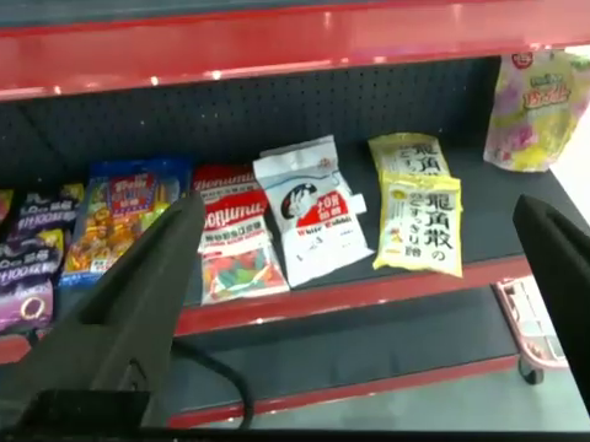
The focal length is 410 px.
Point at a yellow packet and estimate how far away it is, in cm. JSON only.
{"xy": [419, 246], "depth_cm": 62.4}
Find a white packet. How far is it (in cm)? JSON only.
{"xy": [299, 177], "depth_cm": 66.5}
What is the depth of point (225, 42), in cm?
26.8
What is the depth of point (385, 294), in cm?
63.0
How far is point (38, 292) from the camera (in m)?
0.582
